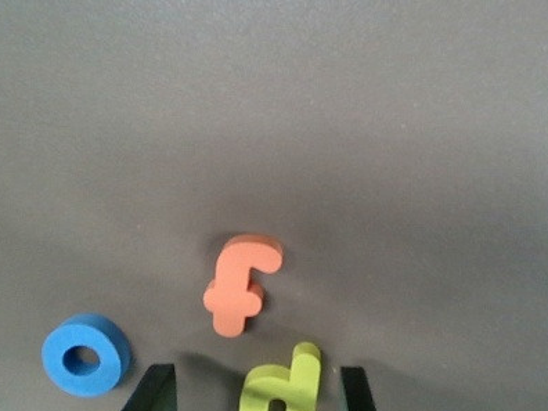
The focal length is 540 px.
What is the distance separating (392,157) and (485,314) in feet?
0.182

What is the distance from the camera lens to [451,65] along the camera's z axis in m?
0.140

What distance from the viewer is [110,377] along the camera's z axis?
0.165 meters

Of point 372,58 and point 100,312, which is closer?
point 372,58

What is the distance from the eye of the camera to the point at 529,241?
0.150 metres

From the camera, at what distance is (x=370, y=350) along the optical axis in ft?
0.535

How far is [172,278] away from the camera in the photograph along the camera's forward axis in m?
0.163

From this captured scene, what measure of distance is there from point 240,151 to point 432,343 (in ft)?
0.268

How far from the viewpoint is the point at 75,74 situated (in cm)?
14.9

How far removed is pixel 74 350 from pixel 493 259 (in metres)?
0.130

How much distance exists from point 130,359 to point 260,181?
0.072 m

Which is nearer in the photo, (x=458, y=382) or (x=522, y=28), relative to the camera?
(x=522, y=28)

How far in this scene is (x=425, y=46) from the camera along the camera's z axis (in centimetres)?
13.9

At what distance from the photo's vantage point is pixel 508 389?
162 millimetres

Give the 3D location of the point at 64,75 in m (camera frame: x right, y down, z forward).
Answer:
(-0.058, -0.036, 0.150)

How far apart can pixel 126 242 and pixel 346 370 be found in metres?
0.074

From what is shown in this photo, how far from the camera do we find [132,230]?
16.0 cm

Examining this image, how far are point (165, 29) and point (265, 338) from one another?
94 mm

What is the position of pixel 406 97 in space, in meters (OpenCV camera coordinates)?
(0.036, -0.029, 0.143)

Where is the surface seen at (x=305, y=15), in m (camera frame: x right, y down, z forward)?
(0.008, -0.050, 0.140)
